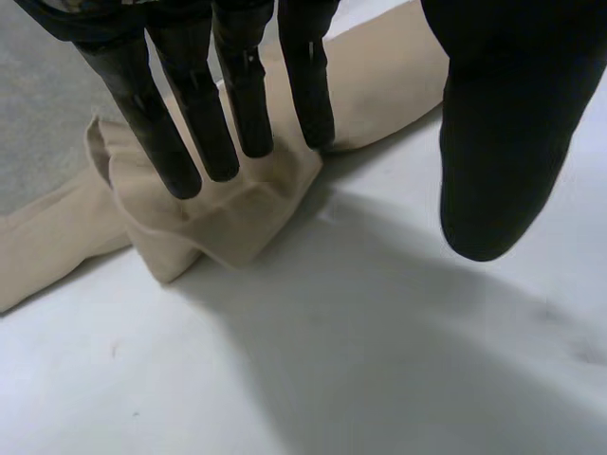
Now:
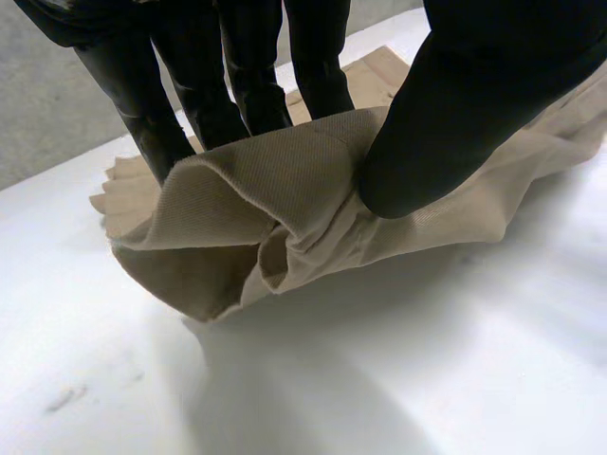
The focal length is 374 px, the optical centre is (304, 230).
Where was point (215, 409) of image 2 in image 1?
out of view
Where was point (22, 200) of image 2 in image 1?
out of view
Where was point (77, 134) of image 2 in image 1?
[12, 189]
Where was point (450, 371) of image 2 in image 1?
out of view
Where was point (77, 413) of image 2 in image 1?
out of view
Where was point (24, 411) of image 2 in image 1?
out of view
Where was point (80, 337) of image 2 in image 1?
out of view
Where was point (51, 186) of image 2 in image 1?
out of view
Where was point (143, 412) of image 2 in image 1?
out of view
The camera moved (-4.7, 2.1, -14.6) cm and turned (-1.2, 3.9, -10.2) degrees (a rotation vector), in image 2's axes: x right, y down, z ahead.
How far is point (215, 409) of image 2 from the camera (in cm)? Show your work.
Match in image 1: out of view, so can't triangulate
Depth by eye ≈ 20.8 cm
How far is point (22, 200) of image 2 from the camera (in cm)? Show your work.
Match in image 1: out of view, so can't triangulate
Depth by eye ≈ 56.7 cm
